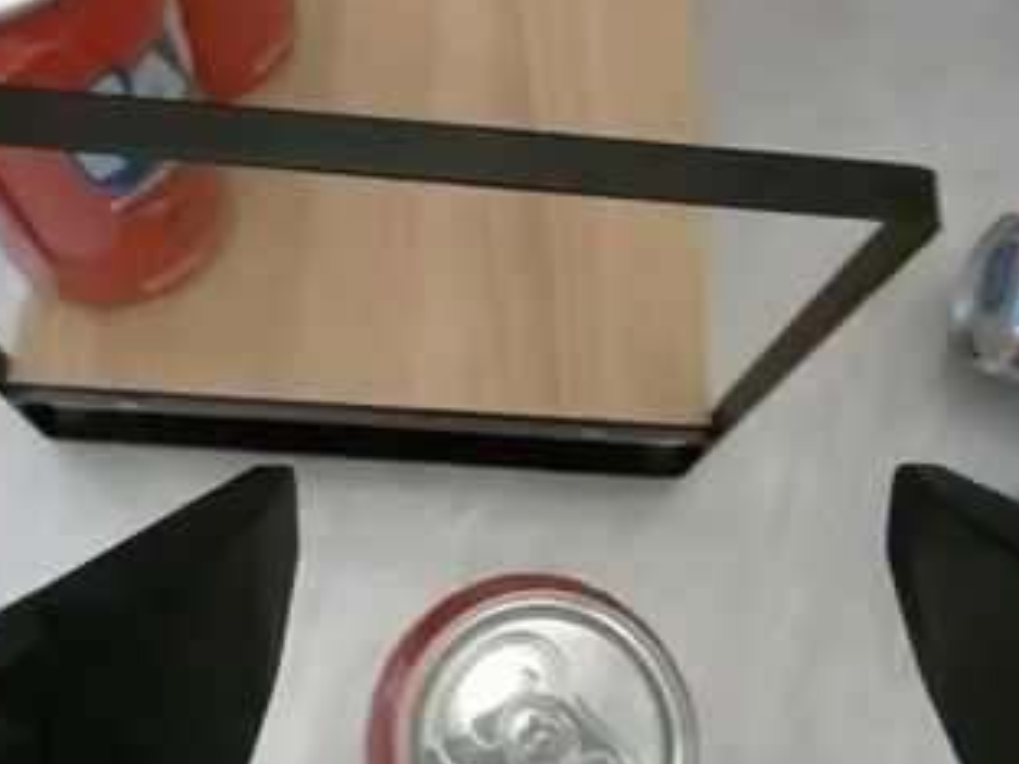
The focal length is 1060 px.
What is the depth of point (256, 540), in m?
0.091
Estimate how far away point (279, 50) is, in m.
0.316
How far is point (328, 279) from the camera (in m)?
0.308
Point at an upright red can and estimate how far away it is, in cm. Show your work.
Position in the image: (530, 746)
Opposite edges: (367, 736), (694, 736)
Apparent size = 694 - 367 = 327 px
Actual size ~ 6.1 cm
Depth = focal length * actual size / apparent size = 1060 * 6.1 / 327 = 19.8 cm
